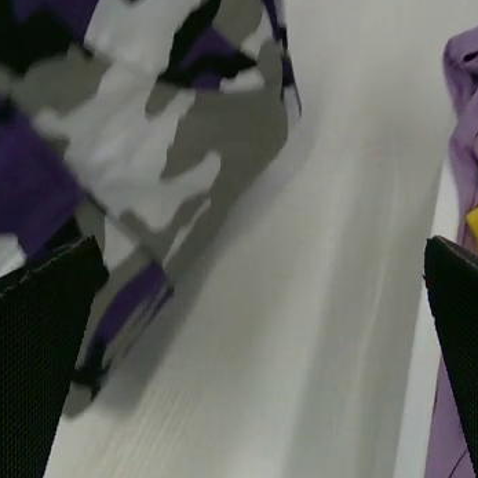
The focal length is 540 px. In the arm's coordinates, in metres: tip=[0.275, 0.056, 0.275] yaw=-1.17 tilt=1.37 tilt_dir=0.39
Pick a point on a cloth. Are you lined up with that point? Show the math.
Cloth: at (163, 95)
Spot straight below the gripper: (243, 382)
Error right in the image ≈ -0.048 m
Error up in the image ≈ 0.118 m
Image right, in the arm's axes = (cos(yaw), sin(yaw)) = (cos(-1.17), sin(-1.17)) = (0.390, -0.921)
Image up, in the arm's axes = (-sin(yaw), cos(yaw)) = (0.921, 0.390)
Move = error right × image right + error up × image up = -0.048 × (0.390, -0.921) + 0.118 × (0.921, 0.390) = (0.090, 0.090) m
Target = tip + move = (0.275, 0.056) + (0.090, 0.090) = (0.365, 0.146) m
Distance to move = √(0.090² + 0.090²) = 0.127 m
Lined up (within 0.02 m)? 0.127 ≥ 0.02, so no
